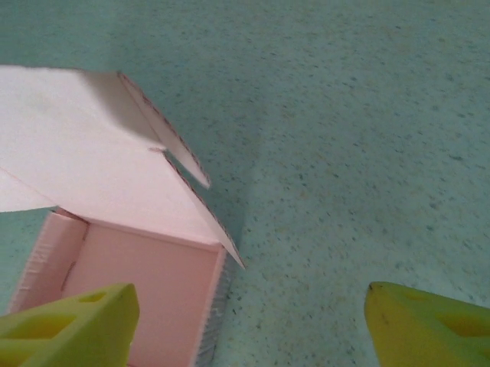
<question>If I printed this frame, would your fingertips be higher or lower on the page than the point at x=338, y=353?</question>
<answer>Higher.</answer>
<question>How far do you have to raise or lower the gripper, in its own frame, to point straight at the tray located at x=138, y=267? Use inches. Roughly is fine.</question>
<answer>Down 4 in.</answer>
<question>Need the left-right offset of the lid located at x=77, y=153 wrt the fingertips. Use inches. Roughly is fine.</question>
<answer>Left 3 in.</answer>
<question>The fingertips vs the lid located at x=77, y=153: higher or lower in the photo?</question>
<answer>Lower.</answer>
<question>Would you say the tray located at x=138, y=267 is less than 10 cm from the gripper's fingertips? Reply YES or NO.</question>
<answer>NO.</answer>
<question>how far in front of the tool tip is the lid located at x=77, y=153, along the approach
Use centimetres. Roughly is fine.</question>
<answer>7 cm.</answer>
